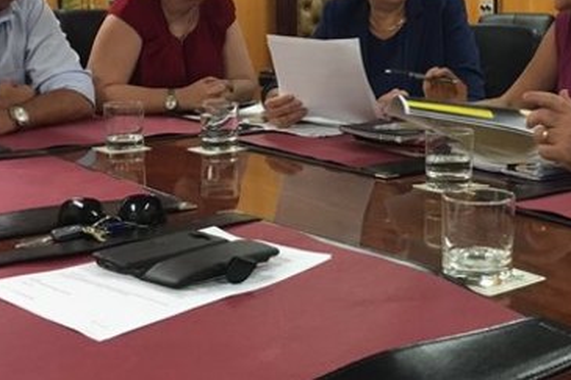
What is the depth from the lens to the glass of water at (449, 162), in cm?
141.9
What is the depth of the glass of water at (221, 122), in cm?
175.6
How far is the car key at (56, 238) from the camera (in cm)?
103.8
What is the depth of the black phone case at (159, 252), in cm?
91.1
